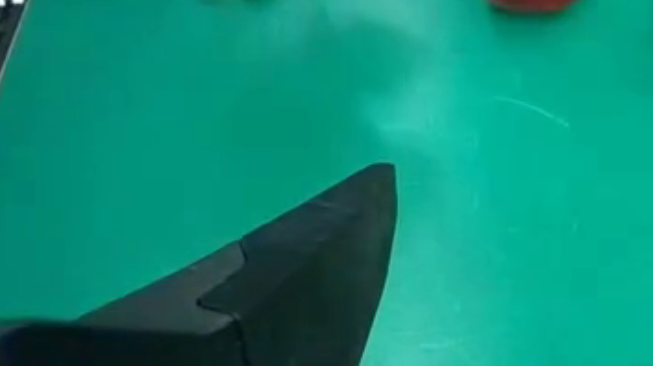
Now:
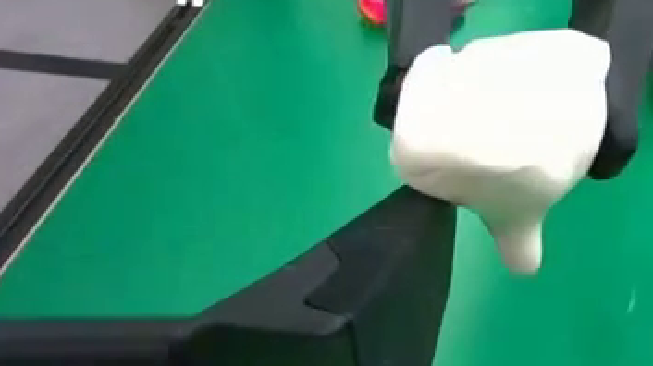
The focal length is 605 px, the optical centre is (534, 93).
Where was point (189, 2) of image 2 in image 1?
[9, 1]
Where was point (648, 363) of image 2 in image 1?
[489, 253]
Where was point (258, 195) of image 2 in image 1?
[131, 186]
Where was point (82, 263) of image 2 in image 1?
out of view
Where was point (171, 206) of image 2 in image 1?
[52, 216]
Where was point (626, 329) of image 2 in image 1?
[470, 229]
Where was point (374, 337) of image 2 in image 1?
on the gripper
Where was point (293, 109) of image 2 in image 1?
[145, 94]
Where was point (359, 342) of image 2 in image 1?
on the gripper
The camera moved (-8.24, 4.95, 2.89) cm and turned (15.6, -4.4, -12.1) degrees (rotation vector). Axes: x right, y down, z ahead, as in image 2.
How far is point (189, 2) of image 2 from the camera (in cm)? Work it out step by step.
Same point in image 1: (9, 1)
Lens distortion: too large to triangulate
Estimated depth: about 45.7 cm
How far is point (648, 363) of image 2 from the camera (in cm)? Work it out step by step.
Same point in image 1: (489, 253)
Lens distortion: small
Corrected for the turn = (489, 253) rotated by (-15.6, 4.4, 12.1) degrees = (478, 435)
Shift in x = 478 - 648 = -170 px
Pixels from centre = 478 - 534 = -56 px
Depth = (focal length * move right - pixels from centre * move ahead) / shift = (605 * (-8.24) - (-56) * 2.89) / (-170) = (-4985.2 - (-161.84)) / (-170) = -4823.36 / (-170) = 28.4 cm
